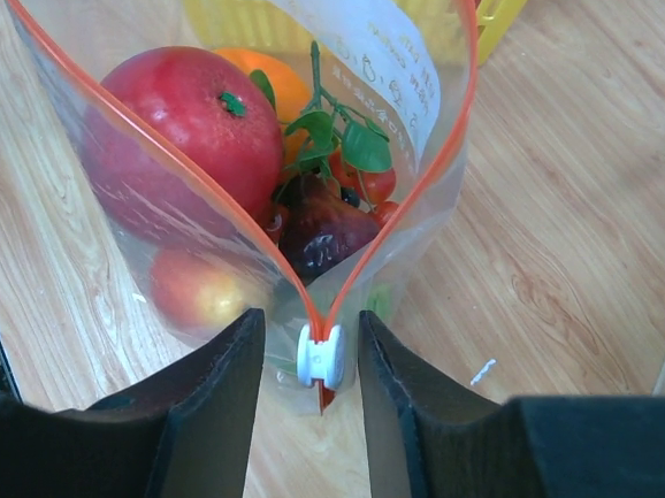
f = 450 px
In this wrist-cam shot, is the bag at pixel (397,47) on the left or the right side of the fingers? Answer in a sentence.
Horizontally, the bag at pixel (397,47) is offset from the gripper to the right.
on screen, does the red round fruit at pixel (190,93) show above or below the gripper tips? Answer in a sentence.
In the image, the red round fruit at pixel (190,93) is above the gripper tips.
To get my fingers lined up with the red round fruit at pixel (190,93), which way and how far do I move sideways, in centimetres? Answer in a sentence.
To line the gripper up with the red round fruit at pixel (190,93), it needs to move 4.2 cm left.
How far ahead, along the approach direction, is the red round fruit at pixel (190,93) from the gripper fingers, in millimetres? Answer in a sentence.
The approach-axis offset between the TCP and the red round fruit at pixel (190,93) is 64 mm.
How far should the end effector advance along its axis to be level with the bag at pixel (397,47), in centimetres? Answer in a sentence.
The approach depth from the fingertips to the bag at pixel (397,47) is about 9.8 cm.
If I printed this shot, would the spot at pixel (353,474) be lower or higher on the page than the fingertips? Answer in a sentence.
In the shot, the spot at pixel (353,474) appears lower than the fingertips.
